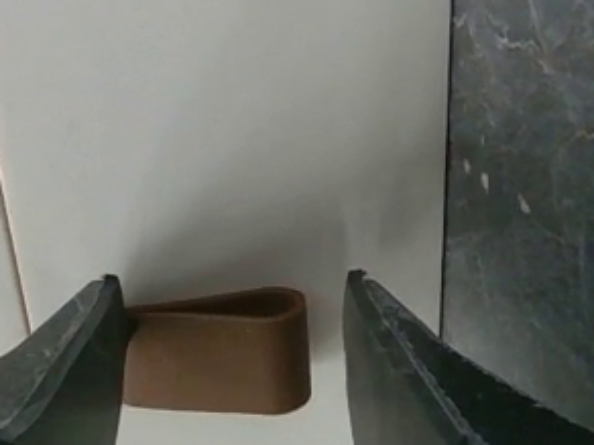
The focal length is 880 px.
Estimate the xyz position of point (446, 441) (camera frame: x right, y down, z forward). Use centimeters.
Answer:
(1.4, 2.0, 8.2)

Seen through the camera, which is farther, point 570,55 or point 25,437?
point 570,55

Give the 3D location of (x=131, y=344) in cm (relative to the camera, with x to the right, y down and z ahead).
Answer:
(-2.9, 2.1, 15.3)

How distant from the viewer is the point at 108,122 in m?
0.138

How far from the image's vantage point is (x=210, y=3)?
0.440ft

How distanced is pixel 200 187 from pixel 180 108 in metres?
0.014

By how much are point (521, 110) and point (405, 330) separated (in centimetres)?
3.5

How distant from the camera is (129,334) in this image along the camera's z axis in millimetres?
152

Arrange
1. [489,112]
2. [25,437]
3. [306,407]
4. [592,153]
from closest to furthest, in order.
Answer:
[25,437], [592,153], [489,112], [306,407]

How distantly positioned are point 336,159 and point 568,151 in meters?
0.046

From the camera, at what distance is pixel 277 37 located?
13.9 centimetres

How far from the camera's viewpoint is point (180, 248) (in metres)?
0.151

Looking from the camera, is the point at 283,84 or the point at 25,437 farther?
the point at 283,84

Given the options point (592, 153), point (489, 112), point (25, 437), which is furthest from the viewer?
point (489, 112)

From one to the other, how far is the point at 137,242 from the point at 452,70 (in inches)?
2.37

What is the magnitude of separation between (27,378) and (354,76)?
7.4 centimetres

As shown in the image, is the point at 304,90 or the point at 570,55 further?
the point at 304,90

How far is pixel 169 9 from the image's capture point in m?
0.133

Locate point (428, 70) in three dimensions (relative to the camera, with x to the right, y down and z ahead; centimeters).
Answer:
(2.1, -2.5, 14.6)

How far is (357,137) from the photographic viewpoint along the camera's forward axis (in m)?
0.149

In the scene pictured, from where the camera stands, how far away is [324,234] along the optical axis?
15.6cm

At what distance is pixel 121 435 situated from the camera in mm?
166

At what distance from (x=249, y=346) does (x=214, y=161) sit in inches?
1.26
